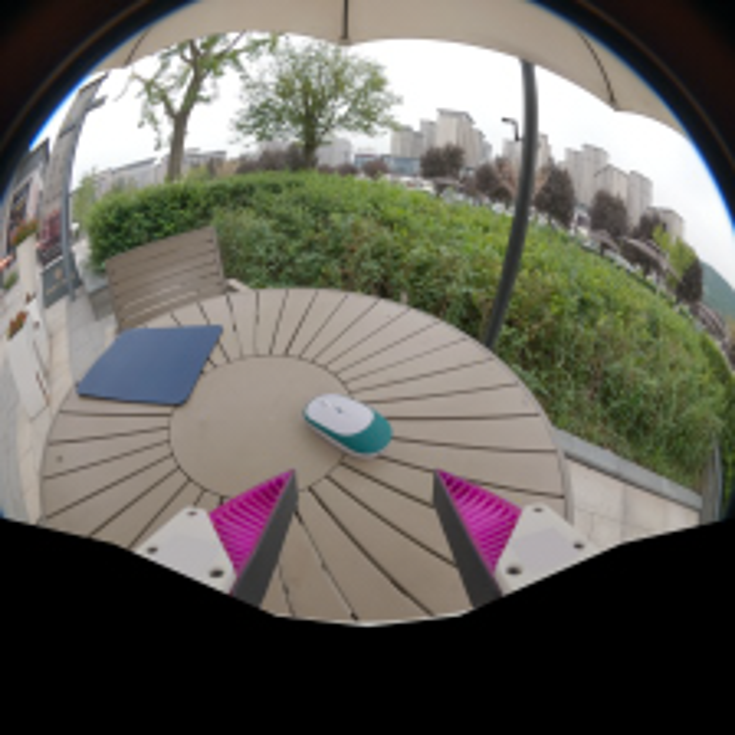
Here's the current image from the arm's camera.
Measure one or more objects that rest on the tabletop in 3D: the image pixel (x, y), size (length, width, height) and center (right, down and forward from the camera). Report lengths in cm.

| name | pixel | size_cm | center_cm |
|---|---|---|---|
| white and teal computer mouse | [349, 424] | [9.1, 5.0, 3.3] | [-2.3, 6.5, 30.3] |

